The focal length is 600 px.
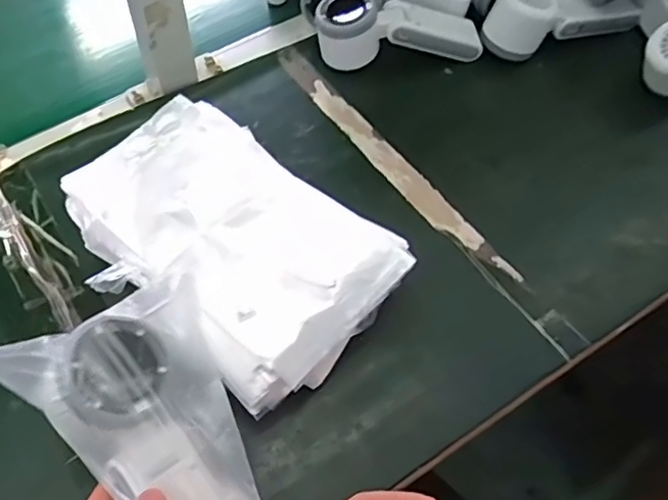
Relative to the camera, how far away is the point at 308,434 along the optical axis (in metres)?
0.419

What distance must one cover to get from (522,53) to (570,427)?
751mm

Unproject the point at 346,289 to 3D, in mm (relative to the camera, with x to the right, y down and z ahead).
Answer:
(7, 28, 428)

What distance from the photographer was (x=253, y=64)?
2.018ft

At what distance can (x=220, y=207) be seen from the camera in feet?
1.458

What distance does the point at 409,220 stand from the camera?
53.2cm

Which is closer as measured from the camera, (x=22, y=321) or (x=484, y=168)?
(x=22, y=321)

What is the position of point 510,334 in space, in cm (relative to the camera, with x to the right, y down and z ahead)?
(13.4, 6.7, 48.5)

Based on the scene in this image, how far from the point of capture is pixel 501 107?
0.623 meters

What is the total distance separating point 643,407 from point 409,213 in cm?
76.4

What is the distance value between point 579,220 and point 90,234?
1.310ft

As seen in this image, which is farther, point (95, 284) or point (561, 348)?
point (561, 348)

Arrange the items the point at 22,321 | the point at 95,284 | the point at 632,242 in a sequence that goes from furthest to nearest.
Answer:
1. the point at 632,242
2. the point at 22,321
3. the point at 95,284

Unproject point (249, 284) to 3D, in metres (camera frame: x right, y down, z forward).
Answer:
(-0.061, 0.025, 0.419)

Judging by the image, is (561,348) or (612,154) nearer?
(561,348)

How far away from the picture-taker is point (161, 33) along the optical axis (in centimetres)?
52.2

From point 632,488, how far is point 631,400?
177 millimetres

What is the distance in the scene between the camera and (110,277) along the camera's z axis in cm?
40.9

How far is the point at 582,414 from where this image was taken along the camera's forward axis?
3.668 feet

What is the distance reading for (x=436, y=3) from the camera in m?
0.627

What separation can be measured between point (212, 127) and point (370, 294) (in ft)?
0.632

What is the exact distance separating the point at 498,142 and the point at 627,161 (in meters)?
0.110

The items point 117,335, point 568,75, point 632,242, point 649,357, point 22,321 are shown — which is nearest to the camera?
point 117,335
